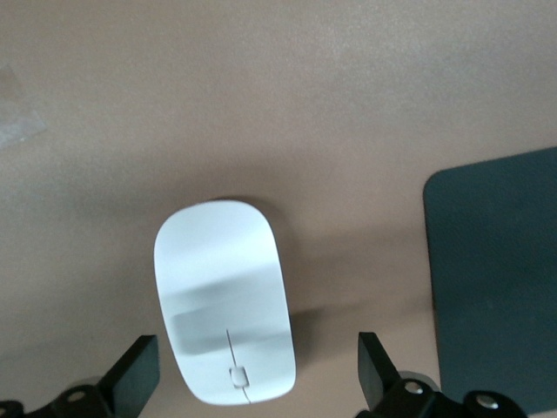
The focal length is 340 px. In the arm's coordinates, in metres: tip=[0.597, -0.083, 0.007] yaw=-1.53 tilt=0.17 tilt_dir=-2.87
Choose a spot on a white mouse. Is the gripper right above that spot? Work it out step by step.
White mouse: at (226, 300)
Spot straight below the gripper: (260, 340)
Offset right in the image ≈ -0.014 m
Offset up in the image ≈ 0.024 m
Image right, in the arm's axes = (cos(yaw), sin(yaw)) = (cos(-1.53), sin(-1.53)) = (0.041, -0.999)
Image up, in the arm's axes = (-sin(yaw), cos(yaw)) = (0.999, 0.041)
Move = offset right * image right + offset up * image up = -0.014 * (0.041, -0.999) + 0.024 * (0.999, 0.041) = (0.023, 0.015) m
New position = tip + move = (0.597, -0.083) + (0.023, 0.015) = (0.620, -0.068) m
Distance to move = sqrt(0.023^2 + 0.015^2) = 0.027 m
Lined up (within 0.02 m)? 0.027 >= 0.02, so no
